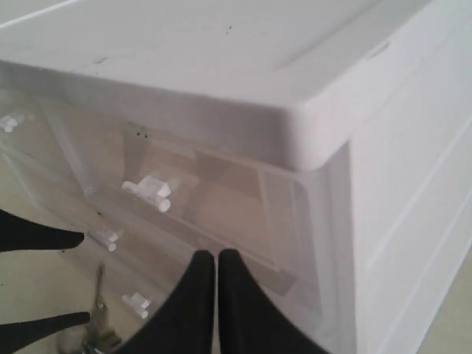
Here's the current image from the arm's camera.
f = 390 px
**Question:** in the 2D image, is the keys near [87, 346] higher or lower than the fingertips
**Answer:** Lower.

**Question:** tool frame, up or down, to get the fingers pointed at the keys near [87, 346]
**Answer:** Down.

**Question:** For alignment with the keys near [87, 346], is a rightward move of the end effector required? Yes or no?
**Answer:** No.

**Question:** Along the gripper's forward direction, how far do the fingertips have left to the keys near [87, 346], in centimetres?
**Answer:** 14.2 centimetres.

